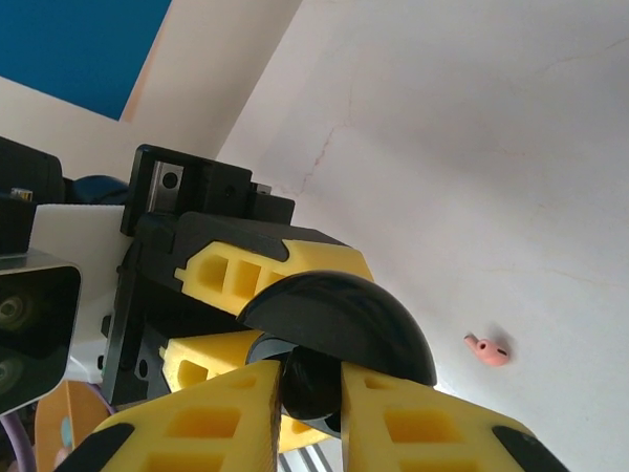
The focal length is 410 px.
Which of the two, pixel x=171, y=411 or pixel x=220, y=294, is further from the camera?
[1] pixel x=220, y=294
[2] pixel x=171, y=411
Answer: [1]
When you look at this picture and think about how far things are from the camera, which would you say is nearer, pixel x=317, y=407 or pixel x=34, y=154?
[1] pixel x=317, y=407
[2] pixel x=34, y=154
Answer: [1]
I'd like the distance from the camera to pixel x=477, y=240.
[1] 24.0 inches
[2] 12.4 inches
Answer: [2]
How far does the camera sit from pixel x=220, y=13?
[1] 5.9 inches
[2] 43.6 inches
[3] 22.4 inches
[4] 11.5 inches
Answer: [3]
